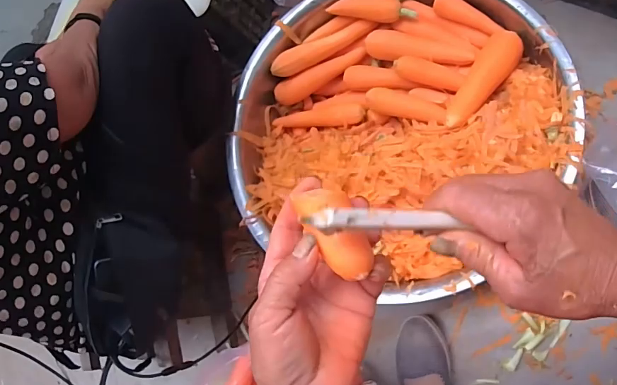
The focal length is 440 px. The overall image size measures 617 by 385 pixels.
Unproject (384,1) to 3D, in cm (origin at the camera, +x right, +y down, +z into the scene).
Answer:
(11.3, -32.7, 67.8)

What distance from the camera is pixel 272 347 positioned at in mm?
235

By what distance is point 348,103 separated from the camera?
740 millimetres

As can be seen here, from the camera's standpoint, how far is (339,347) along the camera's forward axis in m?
0.258

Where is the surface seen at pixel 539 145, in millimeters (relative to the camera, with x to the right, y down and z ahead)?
(309, -73, 534)

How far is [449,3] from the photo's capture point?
2.127ft

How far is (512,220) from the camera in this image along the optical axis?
18.8 centimetres

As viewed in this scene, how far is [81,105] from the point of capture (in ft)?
1.517

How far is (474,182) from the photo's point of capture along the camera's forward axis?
0.211 meters

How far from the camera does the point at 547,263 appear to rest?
18.3 cm

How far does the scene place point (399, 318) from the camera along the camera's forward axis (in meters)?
0.682
